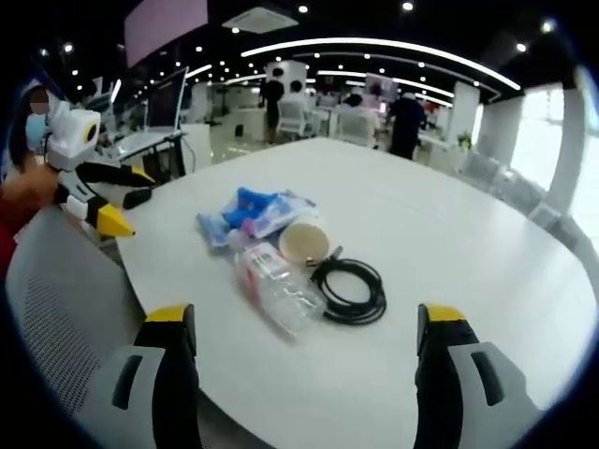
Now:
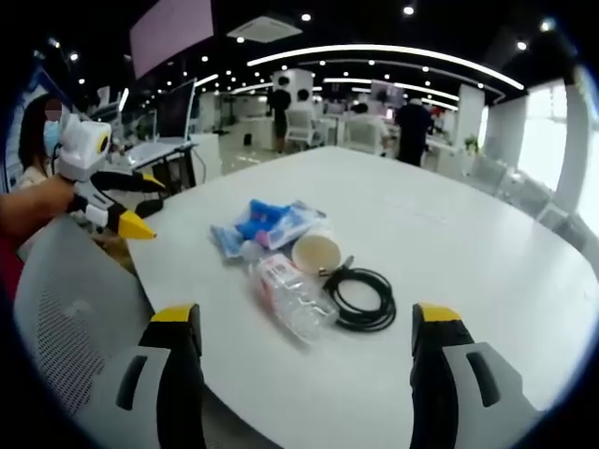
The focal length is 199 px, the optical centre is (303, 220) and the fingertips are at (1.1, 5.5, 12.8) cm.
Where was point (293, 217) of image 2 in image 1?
[280, 205]
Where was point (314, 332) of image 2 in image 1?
[300, 324]
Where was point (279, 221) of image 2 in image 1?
[265, 208]
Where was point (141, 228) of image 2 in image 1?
[119, 224]
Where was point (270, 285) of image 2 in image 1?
[255, 275]
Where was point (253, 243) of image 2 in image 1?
[239, 232]
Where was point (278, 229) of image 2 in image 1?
[265, 217]
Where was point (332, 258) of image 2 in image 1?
[320, 248]
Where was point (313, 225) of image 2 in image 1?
[301, 214]
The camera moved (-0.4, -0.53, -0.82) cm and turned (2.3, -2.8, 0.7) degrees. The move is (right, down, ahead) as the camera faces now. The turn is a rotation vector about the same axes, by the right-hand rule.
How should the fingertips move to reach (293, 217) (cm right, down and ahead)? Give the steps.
Same point in image 1: (280, 205)
Lens distortion: small
Corrected for the turn = (280, 205) rotated by (-2.3, 2.8, -0.7) degrees = (290, 213)
Shift in y = 213 - 217 = -4 px, too small to triangulate
Depth by eye ≈ 28.1 cm
Right of the camera = (x - centre x) × depth / focal length = (293 - 303) × 28.1 / 199 = -1.4 cm
Down from the camera = (y - centre y) × depth / focal length = (217 - 220) × 28.1 / 199 = -0.4 cm
From the fingertips = (right, down, depth) - fingertips = (-1.4, -0.4, 28.1) - (1.1, 5.5, 12.8) = (-2.5, -5.9, 15.3) cm
Between the fingers? no
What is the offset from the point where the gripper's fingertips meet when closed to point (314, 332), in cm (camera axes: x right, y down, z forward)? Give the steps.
Same point in image 1: (300, 324)
Lens distortion: too large to triangulate
Depth by eye ≈ 19.9 cm
Right of the camera ≈ 1.2 cm
Down from the camera ≈ 12.6 cm
From the fingertips = (right, down, depth) - fingertips = (1.2, 12.6, 19.9) - (1.1, 5.5, 12.8) = (0.1, 7.1, 7.1) cm
Between the fingers? no
